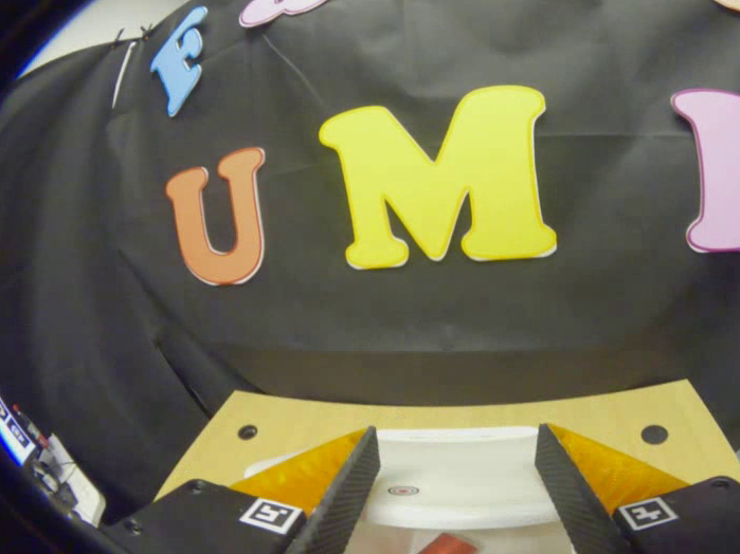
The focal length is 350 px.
Prompt: So how far away from us is the point at column 725, row 361 in this picture?
1: 0.361 meters 2: 0.529 meters 3: 0.168 meters 4: 0.246 meters
Response: 1

Prompt: Range to the point at column 623, row 202?
1: 0.265 meters 2: 0.374 meters
Response: 2

Prompt: Report the point-to-point distance between the point at column 623, row 202 and the point at column 725, row 361.
1: 0.462 meters 2: 0.686 meters
Response: 1

